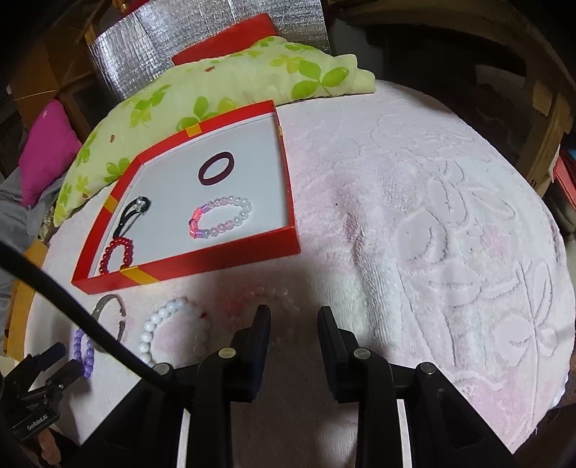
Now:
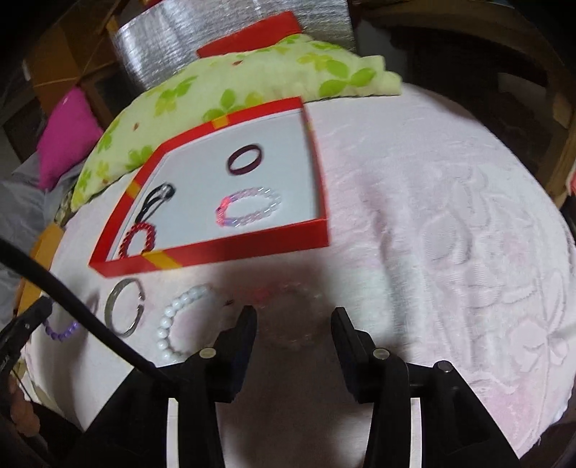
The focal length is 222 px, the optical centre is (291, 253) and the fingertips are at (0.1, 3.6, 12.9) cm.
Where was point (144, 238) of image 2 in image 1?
[122, 253]
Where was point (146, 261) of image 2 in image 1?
[124, 277]
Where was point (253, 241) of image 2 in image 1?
[225, 251]
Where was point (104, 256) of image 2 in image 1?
[85, 272]
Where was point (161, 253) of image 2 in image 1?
[137, 269]
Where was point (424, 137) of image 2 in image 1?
[398, 134]
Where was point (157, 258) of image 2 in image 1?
[134, 274]
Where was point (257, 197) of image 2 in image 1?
[228, 206]
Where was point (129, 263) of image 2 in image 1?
[108, 279]
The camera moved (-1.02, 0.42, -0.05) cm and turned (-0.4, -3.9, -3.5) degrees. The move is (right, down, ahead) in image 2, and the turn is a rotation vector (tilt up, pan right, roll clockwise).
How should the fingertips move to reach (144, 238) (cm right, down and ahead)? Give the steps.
Same point in image 1: (122, 253)
Lens distortion: too large to triangulate
Estimated depth ~ 21.0 cm
Right of the camera ~ -16.7 cm
Down from the camera ~ -1.8 cm
From the fingertips = (right, down, depth) - fingertips = (-16.7, -1.8, 21.0) - (0.1, 3.6, 12.9) = (-16.8, -5.4, 8.1) cm
Between the fingers? no
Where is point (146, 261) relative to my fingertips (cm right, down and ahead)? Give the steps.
Same point in image 1: (124, 277)
Lens distortion: too large to triangulate
Estimated depth ~ 16.5 cm
Right of the camera ~ -12.8 cm
Down from the camera ~ 0.7 cm
From the fingertips = (right, down, depth) - fingertips = (-12.8, 0.7, 16.5) - (0.1, 3.6, 12.9) = (-12.9, -2.9, 3.6) cm
Between the fingers? no
